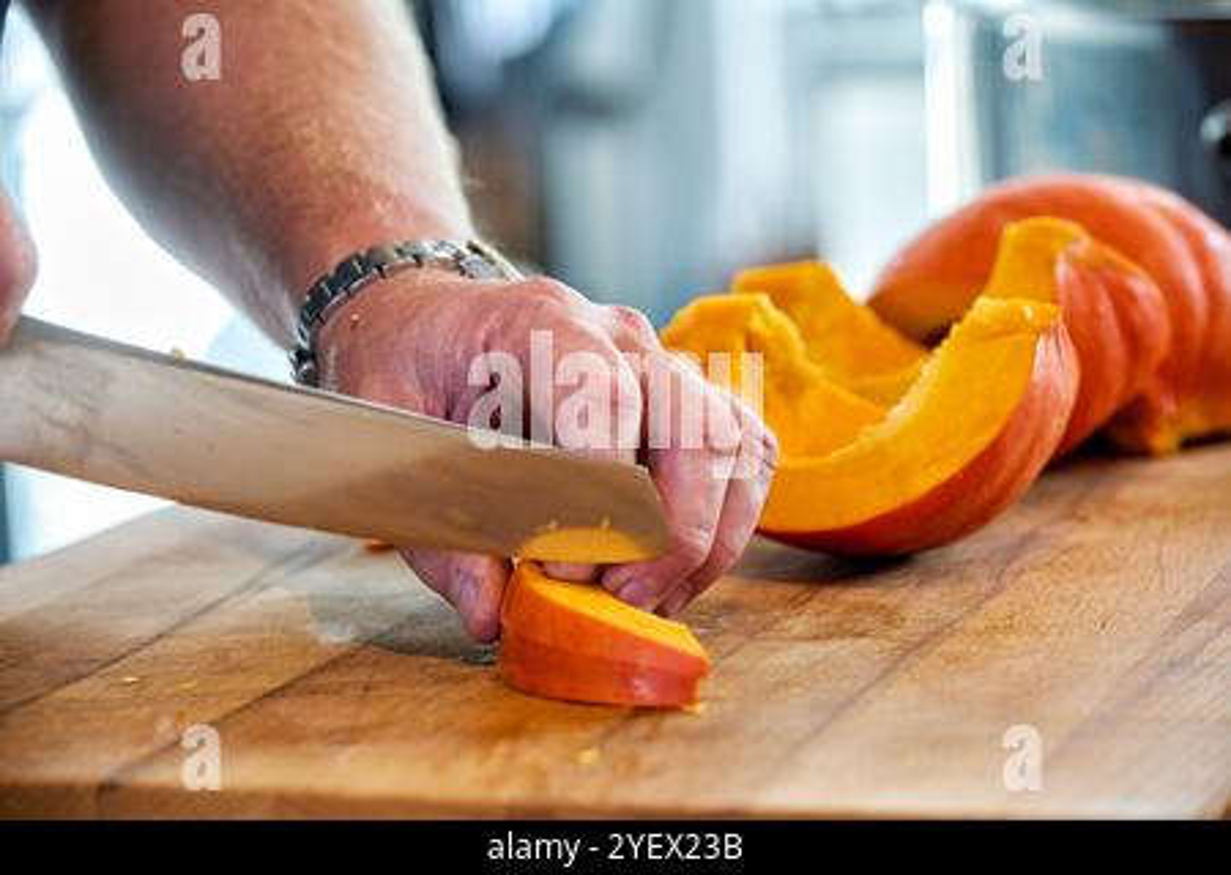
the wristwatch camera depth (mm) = 1093
